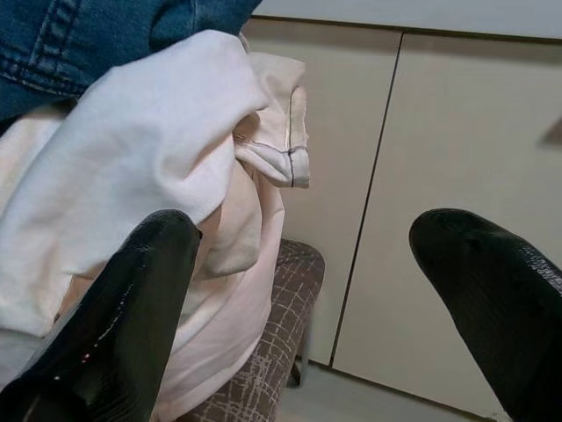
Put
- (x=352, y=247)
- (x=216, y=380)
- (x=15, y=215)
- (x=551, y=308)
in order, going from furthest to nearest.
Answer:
(x=352, y=247) > (x=216, y=380) > (x=15, y=215) > (x=551, y=308)

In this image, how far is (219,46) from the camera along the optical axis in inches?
7.18

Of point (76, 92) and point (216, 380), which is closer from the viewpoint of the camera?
point (76, 92)

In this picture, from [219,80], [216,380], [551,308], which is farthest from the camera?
[216,380]

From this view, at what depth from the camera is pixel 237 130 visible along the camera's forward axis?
0.694 ft

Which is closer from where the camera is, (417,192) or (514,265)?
(514,265)

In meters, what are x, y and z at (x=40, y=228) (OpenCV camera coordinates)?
(-0.101, 0.008, 0.149)

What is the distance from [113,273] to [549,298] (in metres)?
0.079

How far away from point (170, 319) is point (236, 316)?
0.285 metres

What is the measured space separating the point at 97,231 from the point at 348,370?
0.760 m

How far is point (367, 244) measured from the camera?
0.561m

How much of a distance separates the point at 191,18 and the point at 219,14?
0.066 ft

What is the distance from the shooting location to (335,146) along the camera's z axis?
19.20 inches

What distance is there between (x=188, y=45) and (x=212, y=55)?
0.041ft

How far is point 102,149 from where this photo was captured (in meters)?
0.155

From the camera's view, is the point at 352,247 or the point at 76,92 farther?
the point at 352,247

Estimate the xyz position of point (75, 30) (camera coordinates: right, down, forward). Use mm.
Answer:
(-99, -86, 171)

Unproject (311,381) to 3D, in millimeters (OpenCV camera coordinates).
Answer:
(73, 403, 819)

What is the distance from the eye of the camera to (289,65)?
257 mm

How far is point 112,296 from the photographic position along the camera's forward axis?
6.2 centimetres

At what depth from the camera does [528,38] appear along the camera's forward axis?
0.347 meters

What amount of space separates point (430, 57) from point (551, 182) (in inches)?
8.05

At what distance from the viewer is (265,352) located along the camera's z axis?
1.373 ft
